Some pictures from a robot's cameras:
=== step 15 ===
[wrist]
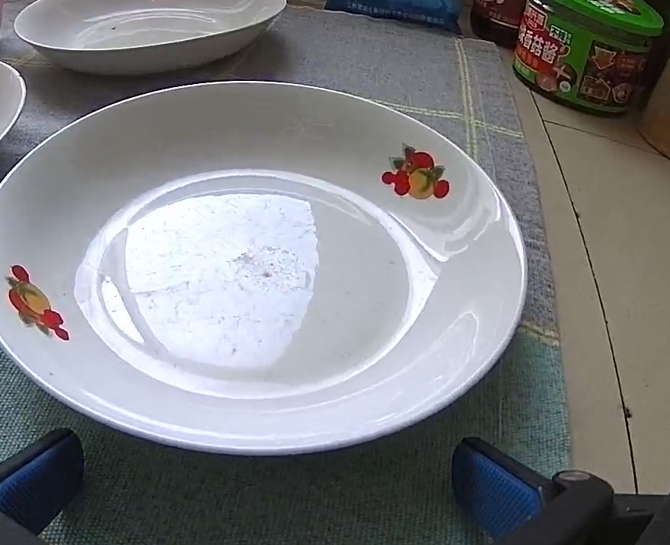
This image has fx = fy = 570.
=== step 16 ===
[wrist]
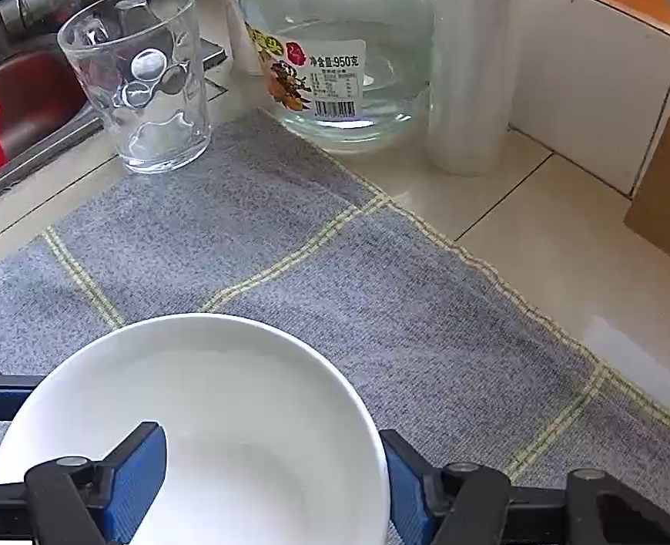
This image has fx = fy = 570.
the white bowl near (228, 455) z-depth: 15.3 cm
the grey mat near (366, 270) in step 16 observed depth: 28.0 cm
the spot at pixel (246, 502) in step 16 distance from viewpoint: 14.7 cm
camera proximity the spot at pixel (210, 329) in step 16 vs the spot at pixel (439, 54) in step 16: The spot at pixel (210, 329) in step 16
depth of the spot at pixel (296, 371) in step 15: 16.7 cm
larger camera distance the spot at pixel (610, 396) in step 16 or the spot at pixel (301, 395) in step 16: The spot at pixel (610, 396) in step 16
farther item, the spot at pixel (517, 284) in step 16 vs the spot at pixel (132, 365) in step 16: The spot at pixel (517, 284) in step 16
